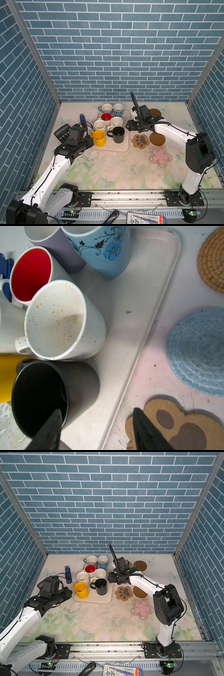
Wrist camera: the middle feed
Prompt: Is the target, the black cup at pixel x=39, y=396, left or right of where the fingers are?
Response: Left

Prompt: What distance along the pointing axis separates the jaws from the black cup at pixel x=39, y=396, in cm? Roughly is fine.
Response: About 7 cm

